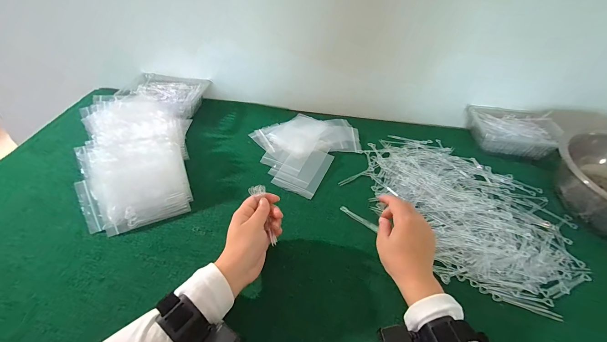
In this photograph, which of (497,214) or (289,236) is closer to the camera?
(289,236)

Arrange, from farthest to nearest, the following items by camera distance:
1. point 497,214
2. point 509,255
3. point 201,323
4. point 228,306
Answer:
1. point 497,214
2. point 509,255
3. point 228,306
4. point 201,323

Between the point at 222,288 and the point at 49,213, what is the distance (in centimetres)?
33.3

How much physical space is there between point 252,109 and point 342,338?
52.7cm

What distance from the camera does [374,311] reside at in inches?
14.35

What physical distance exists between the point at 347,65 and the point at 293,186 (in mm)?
555

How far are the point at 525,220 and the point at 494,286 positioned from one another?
158 mm

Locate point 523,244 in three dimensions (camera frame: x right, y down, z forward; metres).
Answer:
(0.346, 0.116, 0.450)

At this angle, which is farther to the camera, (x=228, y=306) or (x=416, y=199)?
(x=416, y=199)

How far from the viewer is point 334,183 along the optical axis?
1.754 feet

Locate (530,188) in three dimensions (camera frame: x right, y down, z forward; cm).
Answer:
(44.2, 3.4, 55.7)

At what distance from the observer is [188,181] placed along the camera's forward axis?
1.620ft

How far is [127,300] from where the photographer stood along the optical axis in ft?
1.19

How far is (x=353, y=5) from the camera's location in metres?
0.83

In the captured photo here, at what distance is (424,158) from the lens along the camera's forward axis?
1.946ft

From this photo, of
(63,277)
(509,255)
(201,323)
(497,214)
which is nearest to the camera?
(201,323)

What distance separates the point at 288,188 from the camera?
516 millimetres

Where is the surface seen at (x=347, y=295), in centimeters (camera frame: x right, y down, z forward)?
(5.9, 16.6, 38.2)

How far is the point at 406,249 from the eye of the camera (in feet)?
1.19

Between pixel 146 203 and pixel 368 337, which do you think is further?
pixel 146 203

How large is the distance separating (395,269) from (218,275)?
0.22m

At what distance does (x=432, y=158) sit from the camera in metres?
0.60

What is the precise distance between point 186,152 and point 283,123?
218mm
